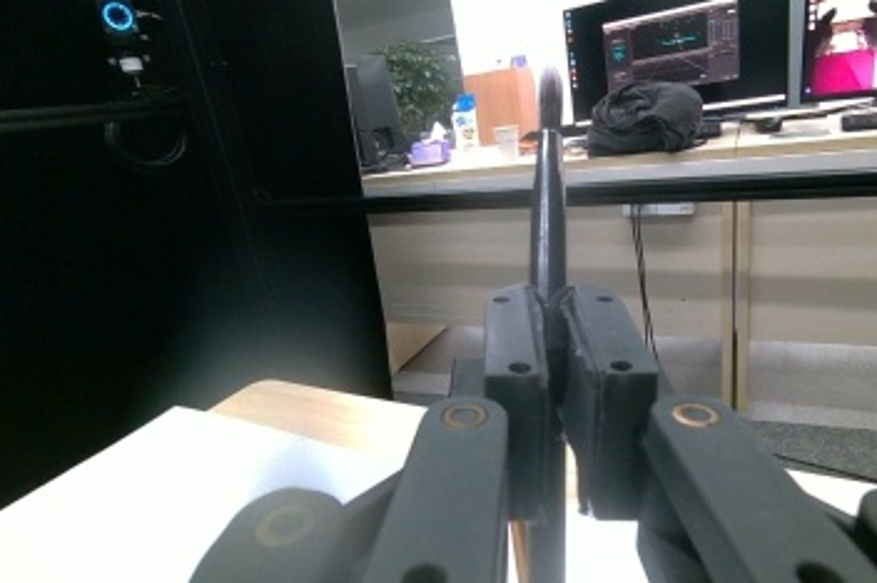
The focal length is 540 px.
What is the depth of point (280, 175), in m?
1.36
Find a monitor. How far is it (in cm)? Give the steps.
Pixel: (711, 43)
Opposite edges: (568, 62), (785, 50)
Size in the image = √((785 − 568)² + (62 − 50)²) = 217 px
True size ≈ 59.1 cm
Depth = focal length × true size ÷ size in the image = 540 × 59.1 ÷ 217 = 147.1 cm
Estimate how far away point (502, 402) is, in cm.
7.9
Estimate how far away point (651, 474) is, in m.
0.08
